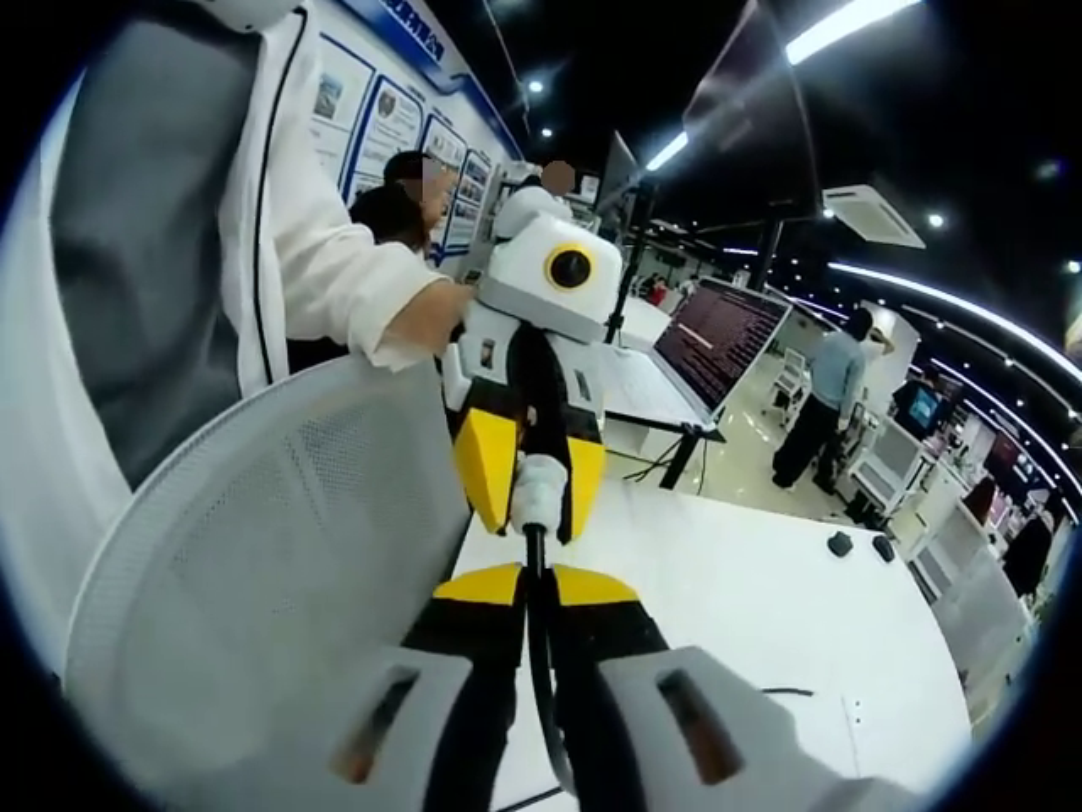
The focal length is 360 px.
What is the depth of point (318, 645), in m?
0.183
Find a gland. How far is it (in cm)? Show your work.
Position in the image: (535, 494)
Endpoints: (512, 491), (562, 499)
Size in pixels = √((562 - 512)² + (499 - 491)²) = 51 px
Real size ≈ 1.9 cm
Distance = focal length · real size / size in pixels = 360 · 1.9 / 51 = 13.4 cm
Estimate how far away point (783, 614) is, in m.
0.383
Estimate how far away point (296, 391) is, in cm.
21.3
